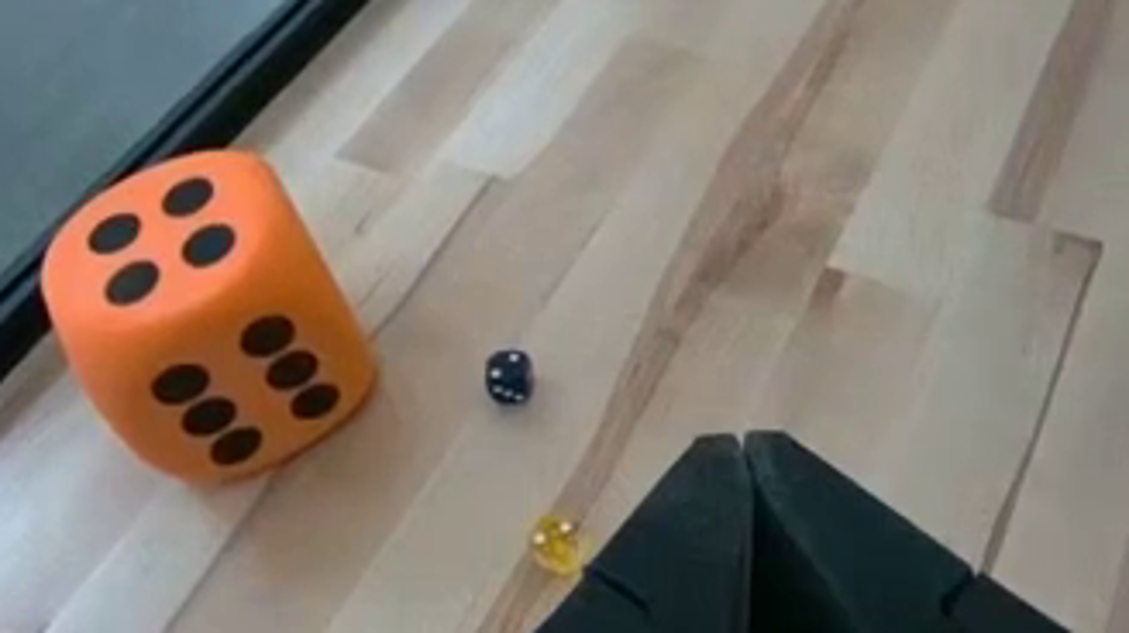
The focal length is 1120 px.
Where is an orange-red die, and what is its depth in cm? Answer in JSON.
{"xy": [204, 307], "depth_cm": 33.0}
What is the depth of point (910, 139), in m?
0.44
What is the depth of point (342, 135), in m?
0.49
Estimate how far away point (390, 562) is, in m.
0.35
